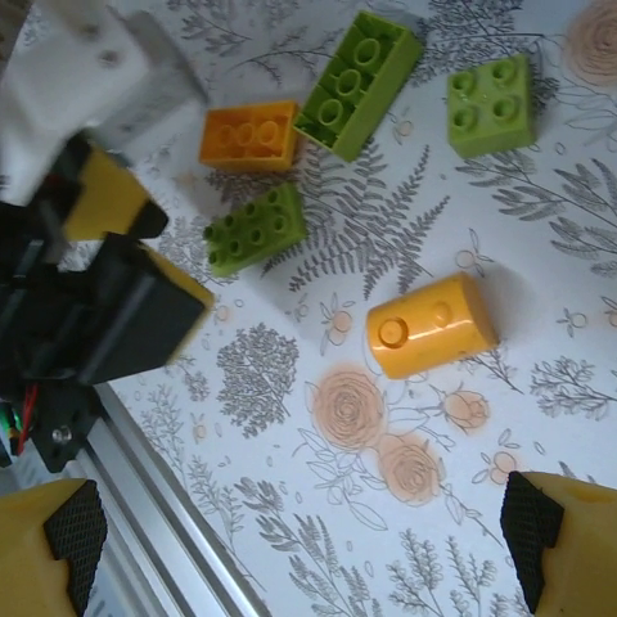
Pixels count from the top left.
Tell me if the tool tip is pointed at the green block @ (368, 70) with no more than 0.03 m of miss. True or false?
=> False
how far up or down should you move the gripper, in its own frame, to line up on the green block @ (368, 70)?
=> Up by 7.4 cm
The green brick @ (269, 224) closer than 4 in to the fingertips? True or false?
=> False
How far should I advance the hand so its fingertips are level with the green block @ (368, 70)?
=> 19.6 cm
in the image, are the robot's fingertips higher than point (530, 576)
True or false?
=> True
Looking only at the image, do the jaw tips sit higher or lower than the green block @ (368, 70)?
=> Lower
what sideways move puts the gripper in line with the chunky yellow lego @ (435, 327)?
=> Right by 5.4 cm
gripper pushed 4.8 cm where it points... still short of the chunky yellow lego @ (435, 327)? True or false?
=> True
